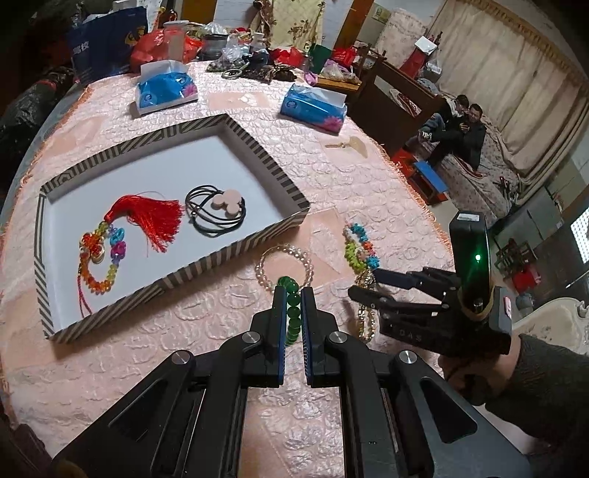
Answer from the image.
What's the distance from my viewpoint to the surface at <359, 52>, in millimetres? 2316 mm
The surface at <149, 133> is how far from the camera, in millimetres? 257 mm
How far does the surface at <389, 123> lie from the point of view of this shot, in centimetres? 79 cm
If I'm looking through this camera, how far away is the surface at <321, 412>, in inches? 7 in
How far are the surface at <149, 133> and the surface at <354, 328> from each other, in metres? 0.38 m
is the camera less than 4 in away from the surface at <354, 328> no
